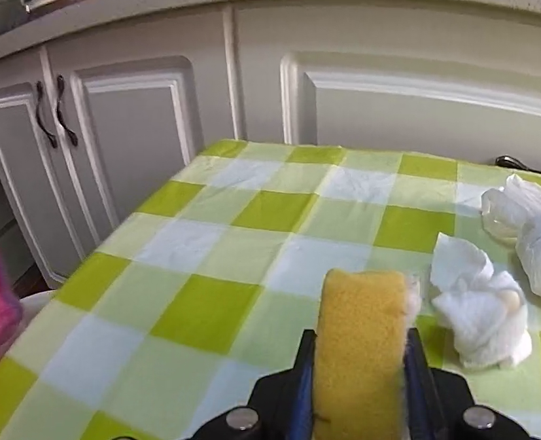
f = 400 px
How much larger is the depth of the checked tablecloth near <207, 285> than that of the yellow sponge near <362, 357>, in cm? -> about 16.4 centimetres
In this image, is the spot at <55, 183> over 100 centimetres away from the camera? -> no
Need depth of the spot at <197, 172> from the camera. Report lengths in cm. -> about 40.6 centimetres
